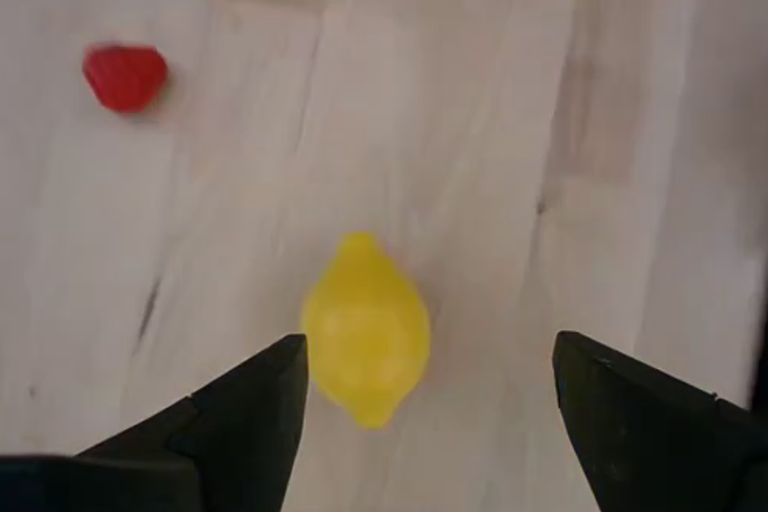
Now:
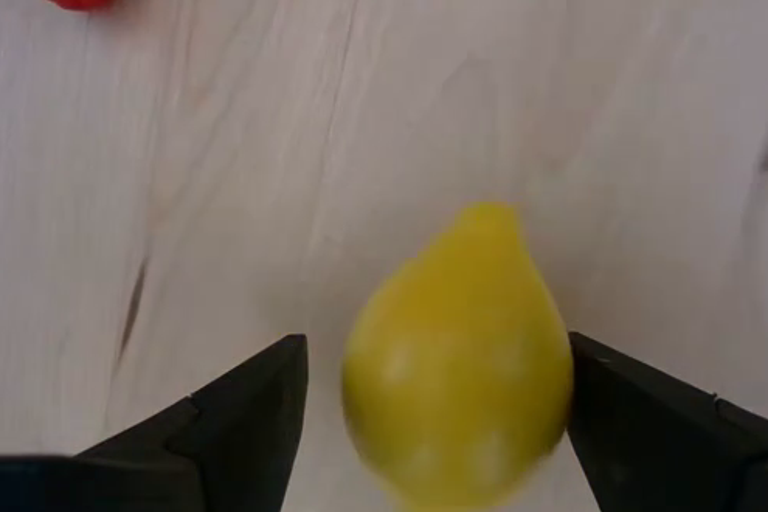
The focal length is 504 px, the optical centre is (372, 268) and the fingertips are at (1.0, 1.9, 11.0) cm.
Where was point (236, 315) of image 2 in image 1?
[226, 308]
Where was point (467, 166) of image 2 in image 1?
[373, 211]
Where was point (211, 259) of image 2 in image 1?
[208, 273]
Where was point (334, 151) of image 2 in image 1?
[289, 202]
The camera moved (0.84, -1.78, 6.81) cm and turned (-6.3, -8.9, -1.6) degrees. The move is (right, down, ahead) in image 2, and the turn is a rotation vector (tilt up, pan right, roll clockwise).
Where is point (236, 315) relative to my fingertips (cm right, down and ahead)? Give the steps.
Match in image 1: (226, 308)
Lens distortion: small
With the camera's turn undone = (226, 308) rotated by (6.3, 8.9, 1.6) degrees = (308, 249)
Parallax in x = 308 - 236 = 72 px
Pixels from centre = 308 - 372 = -64 px
Depth = (focal length · move right - pixels from centre · move ahead) / parallax = (504 · 0.84 - (-64) · 6.81) / 72 = (423.36 - (-435.84)) / 72 = 859.2 / 72 = 11.9 cm
Right of the camera = (x - centre x) · depth / focal length = (236 - 372) · 11.9 / 504 = -3.2 cm
Down from the camera = (y - centre y) · depth / focal length = (315 - 268) · 11.9 / 504 = 1.1 cm
Offset = (right, down, depth) - fingertips = (-3.2, 1.1, 11.9) - (1.0, 1.9, 11.0) = (-4.2, -0.8, 0.9) cm
Between the fingers? maybe
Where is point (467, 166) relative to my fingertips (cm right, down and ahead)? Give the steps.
Match in image 1: (373, 211)
Lens distortion: small
With the camera's turn undone = (373, 211) rotated by (6.3, 8.9, 1.6) degrees = (455, 154)
Parallax in x = 455 - 467 = -12 px
Pixels from centre = 455 - 372 = 83 px
Depth = (focal length · move right - pixels from centre · move ahead) / parallax = (504 · 0.84 - 83 · 6.81) / (-12) = (423.36 - 565.23) / (-12) = -141.87 / (-12) = 11.8 cm
Right of the camera = (x - centre x) · depth / focal length = (467 - 372) · 11.8 / 504 = 2.2 cm
Down from the camera = (y - centre y) · depth / focal length = (166 - 268) · 11.8 / 504 = -2.4 cm
Offset = (right, down, depth) - fingertips = (2.2, -2.4, 11.8) - (1.0, 1.9, 11.0) = (1.2, -4.3, 0.8) cm
Between the fingers? no
